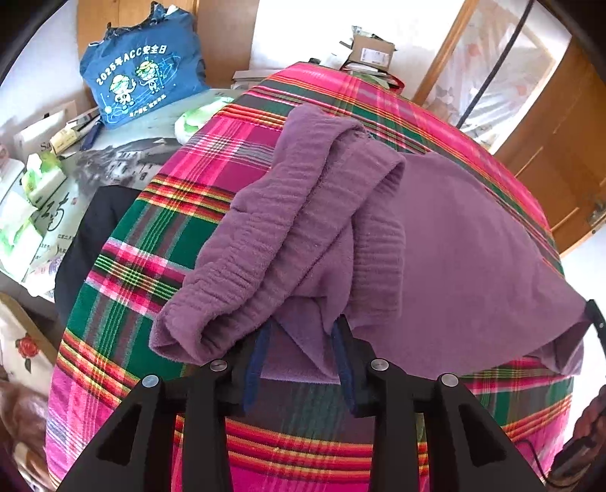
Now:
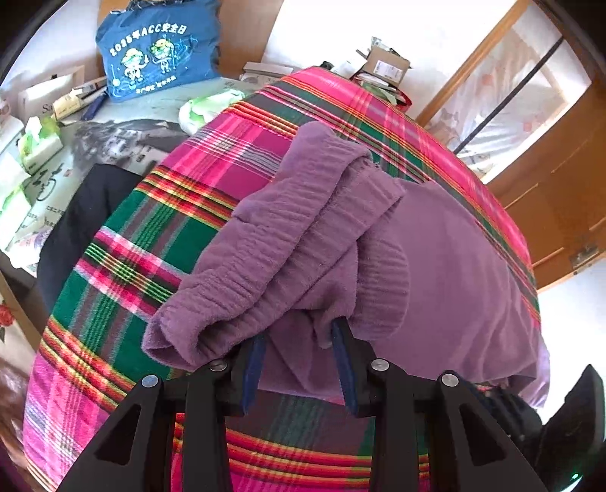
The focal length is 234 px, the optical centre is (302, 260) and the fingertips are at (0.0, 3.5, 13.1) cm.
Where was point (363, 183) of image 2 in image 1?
[354, 155]
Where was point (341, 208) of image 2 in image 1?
[333, 184]
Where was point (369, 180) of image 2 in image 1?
[361, 150]
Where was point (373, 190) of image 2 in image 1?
[365, 159]
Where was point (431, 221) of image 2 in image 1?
[436, 190]
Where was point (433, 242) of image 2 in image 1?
[441, 211]
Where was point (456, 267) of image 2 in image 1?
[469, 232]
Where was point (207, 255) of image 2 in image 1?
[207, 249]
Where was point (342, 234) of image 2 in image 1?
[337, 211]
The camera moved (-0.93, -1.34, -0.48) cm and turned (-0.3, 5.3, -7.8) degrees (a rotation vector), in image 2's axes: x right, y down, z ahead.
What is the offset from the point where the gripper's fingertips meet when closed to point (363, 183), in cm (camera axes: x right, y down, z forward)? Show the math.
Same point in image 1: (354, 155)
Lens distortion: too large to triangulate
Estimated depth ≈ 12.5 cm
Right of the camera ≈ 3.5 cm
Down from the camera ≈ -4.4 cm
Offset = (right, down, depth) - fingertips = (3.5, -4.4, 12.5) - (0.0, 3.5, 13.1) = (3.5, -7.9, -0.6) cm
If I closed now, would that point be between the fingertips? no
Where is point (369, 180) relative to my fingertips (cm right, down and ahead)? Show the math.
Same point in image 1: (361, 150)
Lens distortion: too large to triangulate
Estimated depth ≈ 12.6 cm
Right of the camera ≈ 3.9 cm
Down from the camera ≈ -4.6 cm
Offset = (right, down, depth) - fingertips = (3.9, -4.6, 12.6) - (0.0, 3.5, 13.1) = (3.9, -8.1, -0.5) cm
If I closed now, would that point be between the fingertips? no
